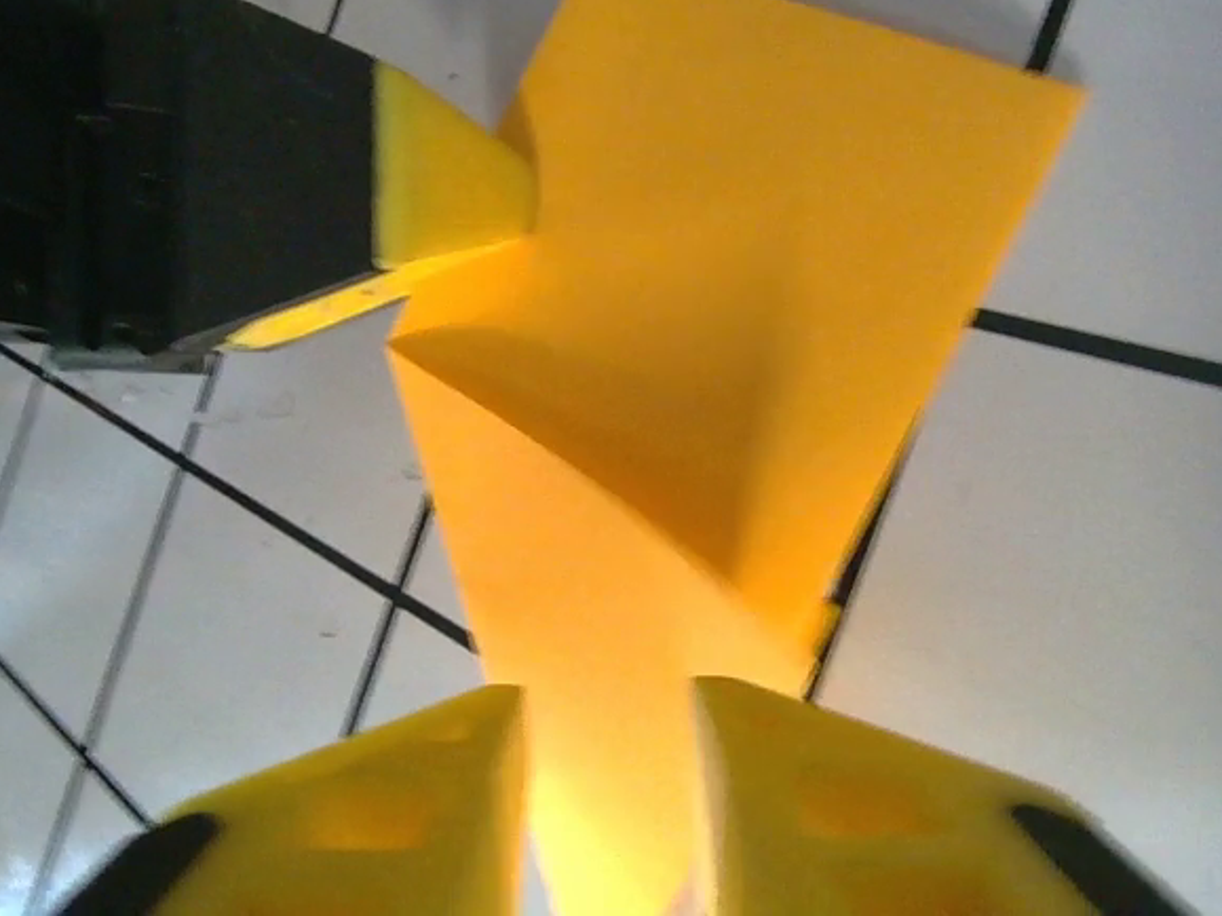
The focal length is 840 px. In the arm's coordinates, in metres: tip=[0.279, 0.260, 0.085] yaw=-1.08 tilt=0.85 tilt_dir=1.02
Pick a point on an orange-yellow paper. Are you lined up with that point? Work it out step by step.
Orange-yellow paper: pixel (663, 393)
Going straight down, the gripper lands at: (797, 683)
Error right in the picture: about -0.022 m
Error up in the picture: about 0.057 m
Picture right, in the arm's axes = (cos(yaw), sin(yaw)) = (cos(-1.08), sin(-1.08)) = (0.471, -0.882)
Picture up, in the arm's axes = (-sin(yaw), cos(yaw)) = (0.882, 0.471)
Move = error right * picture right + error up * picture up = -0.022 * (0.471, -0.882) + 0.057 * (0.882, 0.471) = (0.040, 0.046) m
Goal = tip + move = (0.279, 0.260) + (0.040, 0.046) = (0.319, 0.306) m
Length of the move = sqrt(0.040^2 + 0.046^2) = 0.061 m
Lined up (within 0.02 m)? 0.061 >= 0.02, so no
